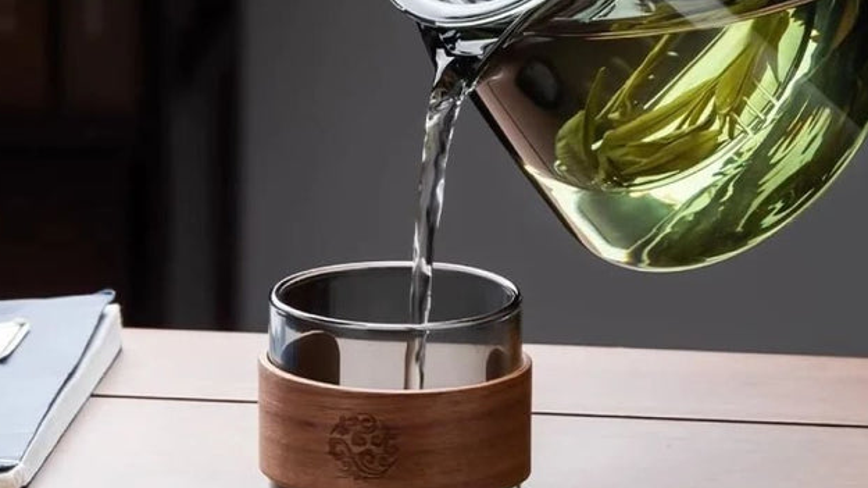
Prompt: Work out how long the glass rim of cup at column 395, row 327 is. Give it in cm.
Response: 7.0 cm.

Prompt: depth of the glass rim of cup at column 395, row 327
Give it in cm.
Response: 71.3 cm.

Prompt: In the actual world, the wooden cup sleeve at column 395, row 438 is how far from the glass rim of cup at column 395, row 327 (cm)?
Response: 3.0 cm.

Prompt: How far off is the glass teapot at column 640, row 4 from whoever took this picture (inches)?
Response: 27.8 in.

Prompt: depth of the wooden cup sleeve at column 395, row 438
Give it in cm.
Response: 71.3 cm.

